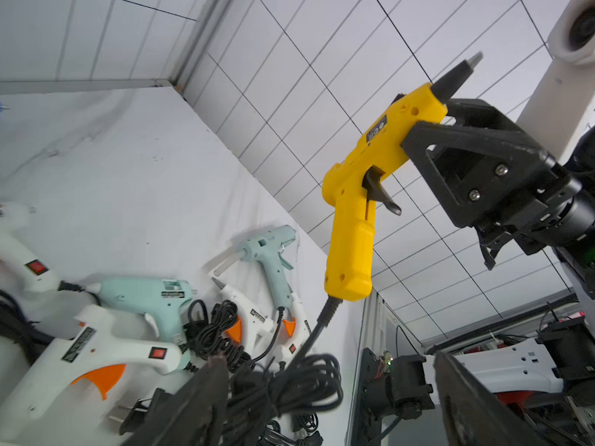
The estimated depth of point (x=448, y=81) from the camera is 13.7 cm.
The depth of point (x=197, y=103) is 66.6 cm.
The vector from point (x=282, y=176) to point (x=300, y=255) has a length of 20.5 cm.
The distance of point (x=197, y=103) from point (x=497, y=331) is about 97.2 cm.
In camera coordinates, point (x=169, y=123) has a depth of 53.8 cm.
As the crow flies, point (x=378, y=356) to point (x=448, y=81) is 60.4 cm.
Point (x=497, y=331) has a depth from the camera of 62.3 cm.
